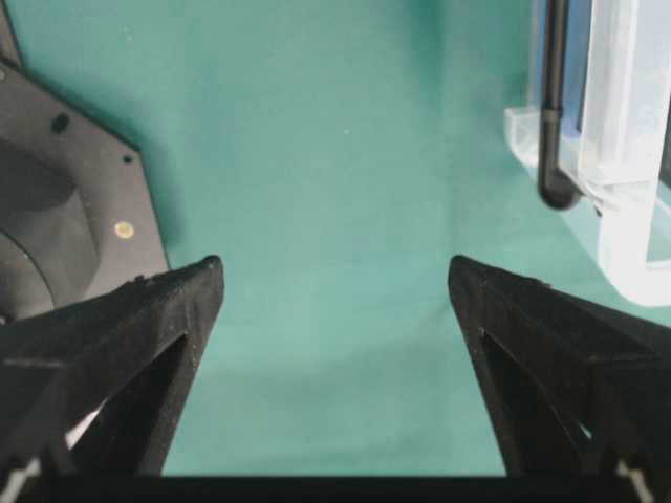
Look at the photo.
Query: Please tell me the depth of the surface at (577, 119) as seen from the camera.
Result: 32.5 centimetres
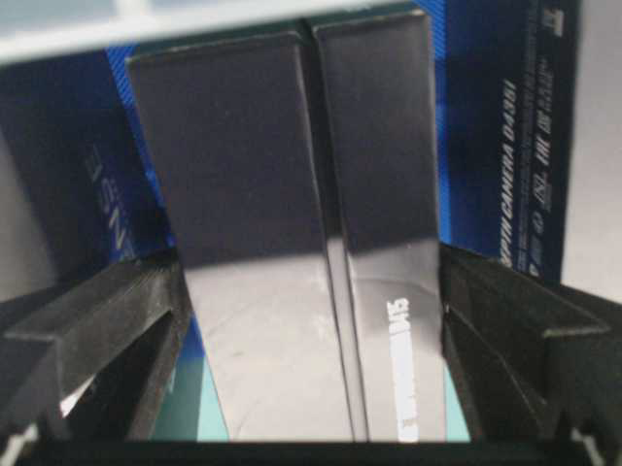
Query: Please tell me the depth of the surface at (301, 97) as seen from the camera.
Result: 11.1 centimetres
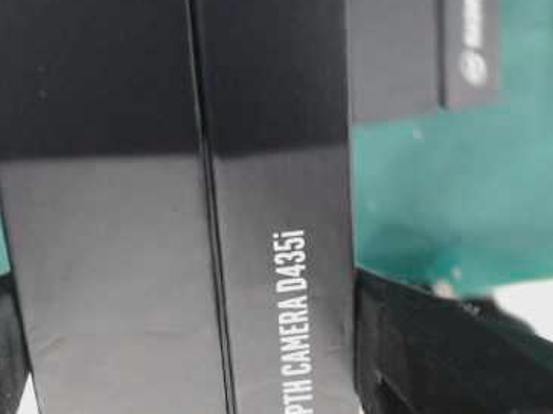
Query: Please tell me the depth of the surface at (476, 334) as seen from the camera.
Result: 12.4 centimetres
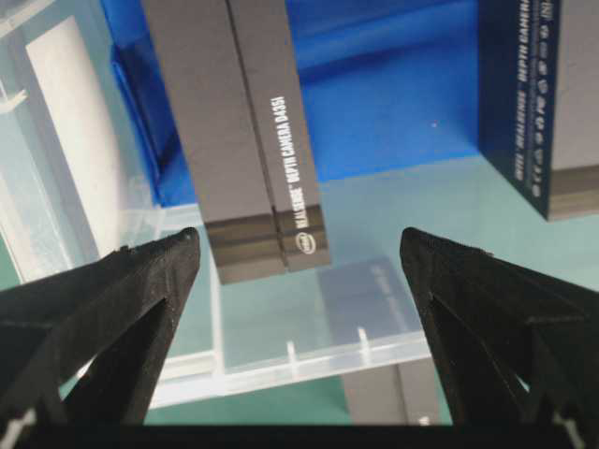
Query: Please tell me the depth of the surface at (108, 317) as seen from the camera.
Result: 11.0 centimetres
